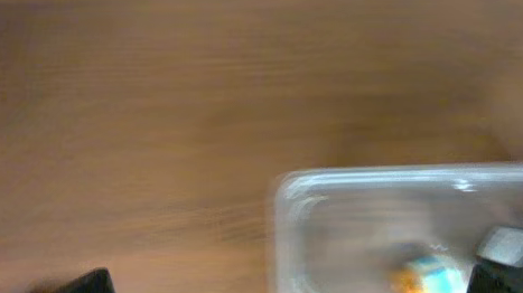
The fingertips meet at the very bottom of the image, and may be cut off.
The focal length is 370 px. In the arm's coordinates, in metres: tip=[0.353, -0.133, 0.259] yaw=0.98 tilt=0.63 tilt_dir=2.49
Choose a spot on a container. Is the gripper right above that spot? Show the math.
Container: pixel (354, 214)
Spot straight below the gripper: (280, 239)
Error right in the image ≈ 0.074 m
Error up in the image ≈ 0.026 m
Image right, in the arm's axes = (cos(yaw), sin(yaw)) = (cos(0.98), sin(0.98)) = (0.557, 0.830)
Image up, in the arm's axes = (-sin(yaw), cos(yaw)) = (-0.830, 0.557)
Move = error right × image right + error up × image up = 0.074 × (0.557, 0.830) + 0.026 × (-0.830, 0.557) = (0.020, 0.076) m
New position = tip + move = (0.353, -0.133) + (0.020, 0.076) = (0.373, -0.057) m
Distance to move = √(0.020² + 0.076²) = 0.079 m
Lined up (within 0.02 m)? 0.079 ≥ 0.02, so no
